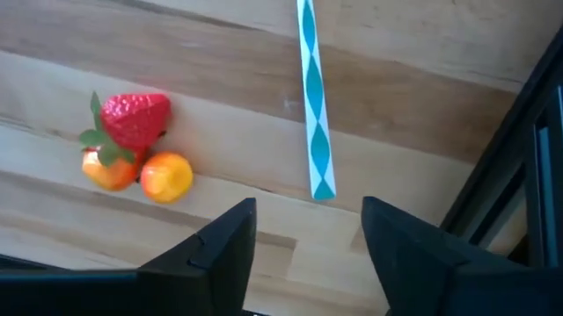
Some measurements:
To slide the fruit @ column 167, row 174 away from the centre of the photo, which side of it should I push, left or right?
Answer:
right
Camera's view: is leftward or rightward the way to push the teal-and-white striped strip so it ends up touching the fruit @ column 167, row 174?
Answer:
leftward
